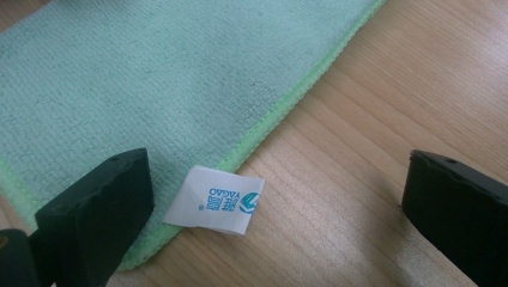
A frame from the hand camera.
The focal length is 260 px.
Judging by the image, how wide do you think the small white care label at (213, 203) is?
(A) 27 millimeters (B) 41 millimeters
(A) 27 millimeters
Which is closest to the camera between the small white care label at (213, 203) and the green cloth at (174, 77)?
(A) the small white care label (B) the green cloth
(A) the small white care label
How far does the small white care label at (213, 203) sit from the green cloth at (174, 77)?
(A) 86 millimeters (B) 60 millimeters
(B) 60 millimeters
